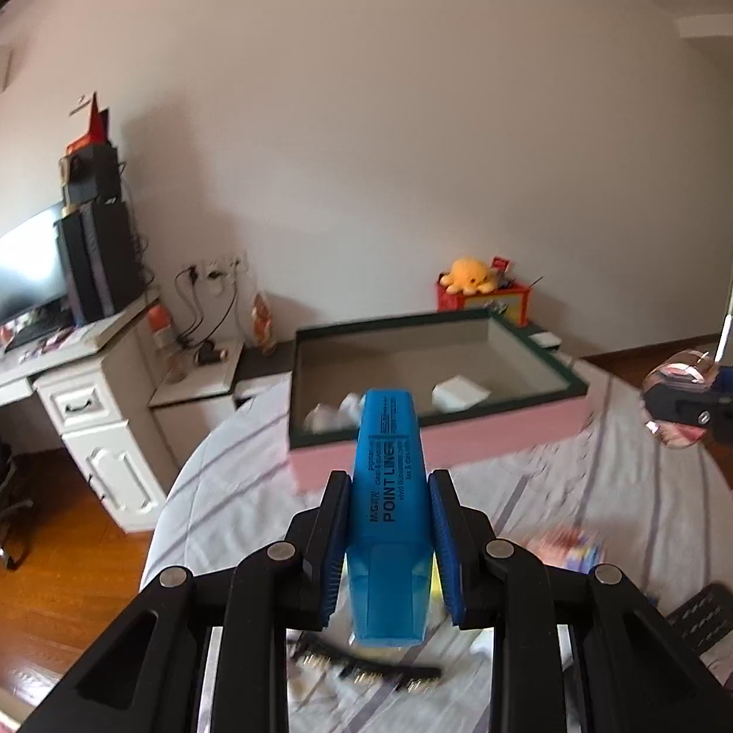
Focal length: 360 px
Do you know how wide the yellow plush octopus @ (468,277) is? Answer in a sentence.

The physical width of the yellow plush octopus @ (468,277) comes out to 197 millimeters.

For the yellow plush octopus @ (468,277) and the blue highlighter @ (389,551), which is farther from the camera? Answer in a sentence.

For the yellow plush octopus @ (468,277) versus the blue highlighter @ (389,551), the deeper object is the yellow plush octopus.

